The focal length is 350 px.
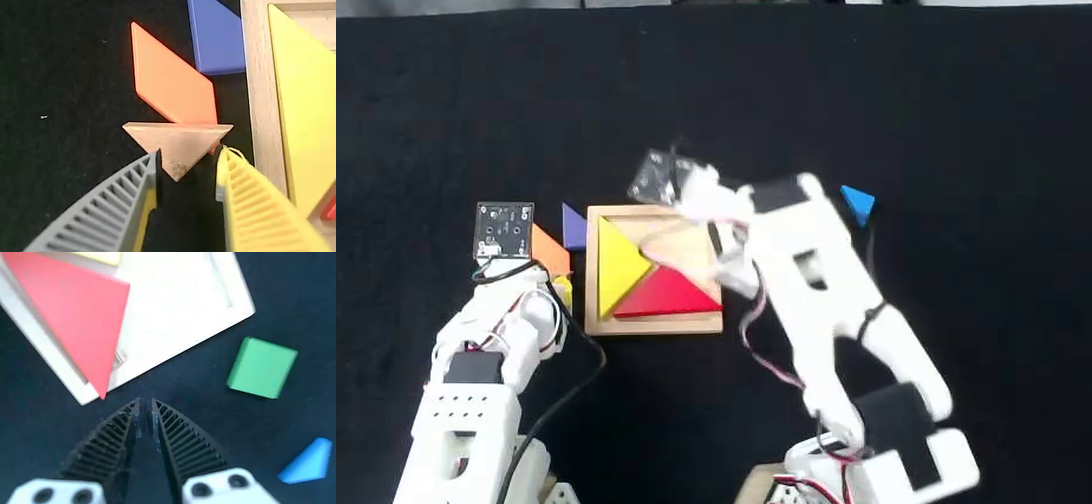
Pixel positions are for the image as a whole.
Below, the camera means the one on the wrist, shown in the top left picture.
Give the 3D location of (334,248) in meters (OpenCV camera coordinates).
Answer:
(0.068, 0.050, 0.143)

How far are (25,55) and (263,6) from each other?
0.116 m

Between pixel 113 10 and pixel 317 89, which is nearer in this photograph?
pixel 317 89

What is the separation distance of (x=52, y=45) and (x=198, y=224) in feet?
0.356

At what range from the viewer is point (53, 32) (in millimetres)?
171

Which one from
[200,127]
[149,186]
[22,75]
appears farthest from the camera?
[22,75]

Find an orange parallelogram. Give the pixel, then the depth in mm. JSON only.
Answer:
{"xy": [172, 79], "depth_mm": 157}

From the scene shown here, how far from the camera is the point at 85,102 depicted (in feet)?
0.536

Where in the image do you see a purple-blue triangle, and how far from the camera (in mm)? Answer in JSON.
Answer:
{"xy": [216, 33], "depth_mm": 162}

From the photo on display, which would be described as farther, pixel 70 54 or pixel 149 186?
pixel 70 54

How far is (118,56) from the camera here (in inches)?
6.58

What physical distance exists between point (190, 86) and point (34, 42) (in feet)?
0.262

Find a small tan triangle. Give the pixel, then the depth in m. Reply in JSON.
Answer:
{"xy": [178, 143], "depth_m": 0.147}

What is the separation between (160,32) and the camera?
0.554ft

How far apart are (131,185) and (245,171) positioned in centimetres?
3.8

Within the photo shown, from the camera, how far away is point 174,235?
0.150 meters

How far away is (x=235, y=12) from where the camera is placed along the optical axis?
169 mm

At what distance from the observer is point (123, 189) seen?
0.112 metres

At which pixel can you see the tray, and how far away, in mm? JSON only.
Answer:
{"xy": [256, 82], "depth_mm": 154}

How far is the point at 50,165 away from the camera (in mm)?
158

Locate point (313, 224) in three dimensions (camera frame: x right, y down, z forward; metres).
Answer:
(0.061, 0.041, 0.147)
